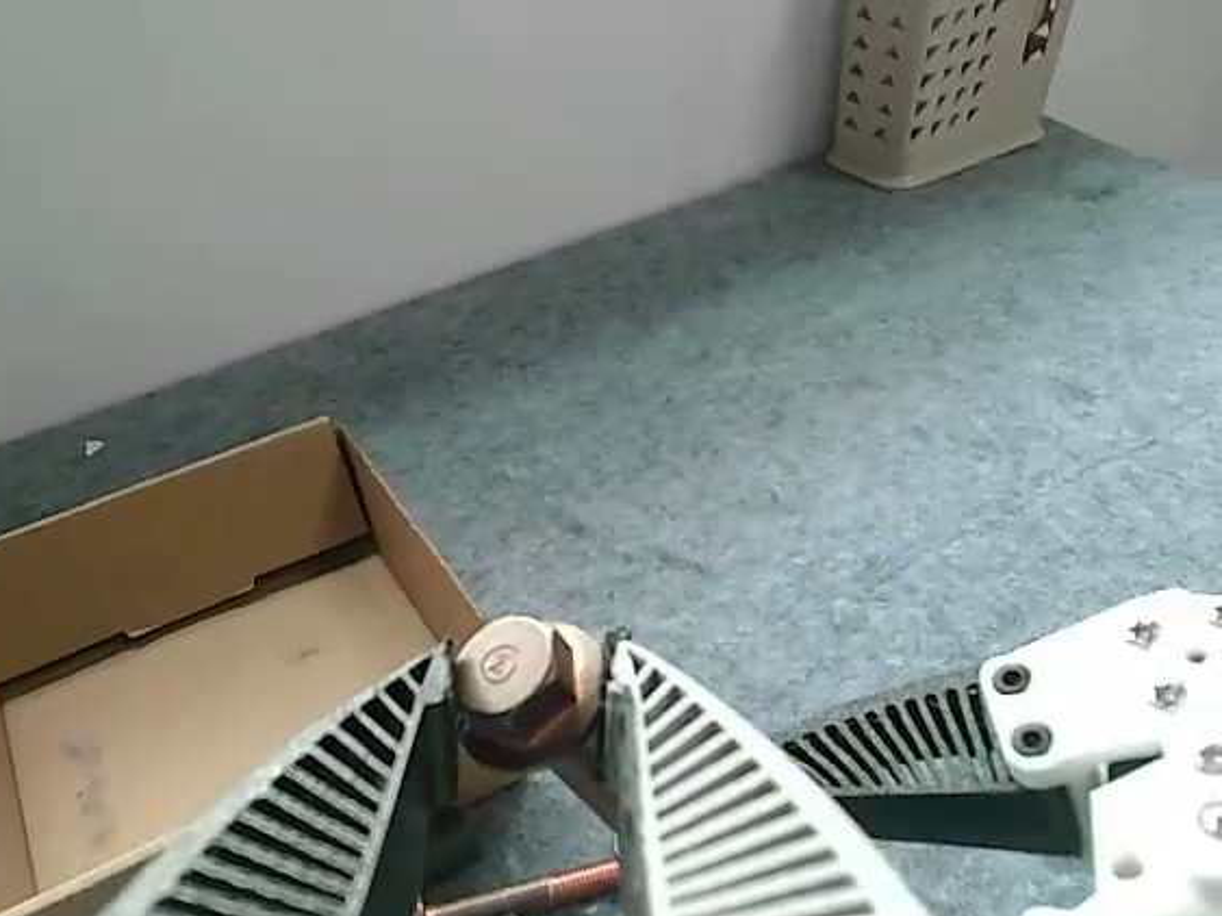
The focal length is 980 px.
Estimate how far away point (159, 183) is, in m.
0.449
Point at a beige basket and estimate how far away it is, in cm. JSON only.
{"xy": [940, 90], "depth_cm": 58.0}
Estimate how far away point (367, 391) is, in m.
0.488
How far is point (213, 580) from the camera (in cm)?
37.6
